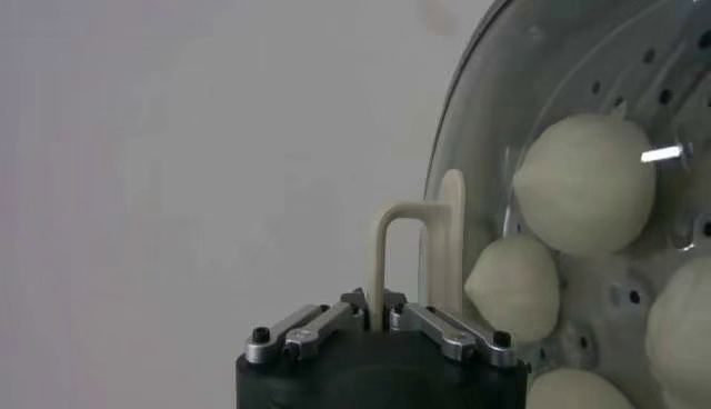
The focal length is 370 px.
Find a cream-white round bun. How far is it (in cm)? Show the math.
Pixel: (583, 179)
Endpoints: (584, 115), (584, 255)
Size in the image = 255 − 115 = 140 px
Actual size ≈ 7.0 cm
Distance from the camera = focal length × actual size / size in the image = 370 × 7.0 / 140 = 18.5 cm
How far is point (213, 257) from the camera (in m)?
0.489
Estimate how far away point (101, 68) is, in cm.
49.8
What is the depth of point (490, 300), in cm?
23.6
